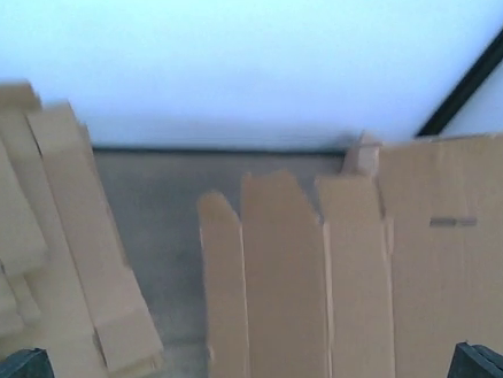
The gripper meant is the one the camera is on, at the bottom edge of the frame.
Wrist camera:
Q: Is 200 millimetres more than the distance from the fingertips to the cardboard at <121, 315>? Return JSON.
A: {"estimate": false}
